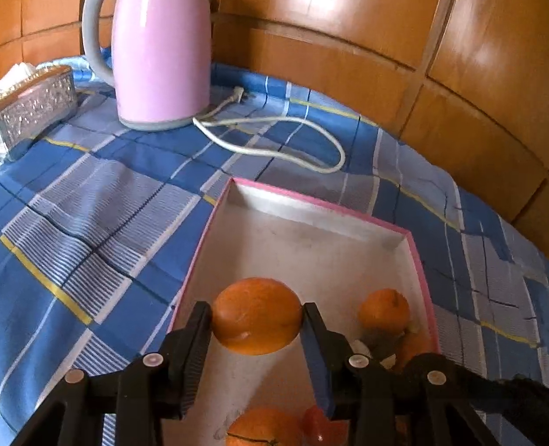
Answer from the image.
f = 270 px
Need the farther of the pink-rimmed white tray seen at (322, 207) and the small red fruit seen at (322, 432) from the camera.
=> the pink-rimmed white tray
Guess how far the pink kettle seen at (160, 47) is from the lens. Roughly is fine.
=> 255 millimeters
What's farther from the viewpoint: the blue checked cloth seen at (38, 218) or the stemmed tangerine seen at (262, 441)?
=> the blue checked cloth
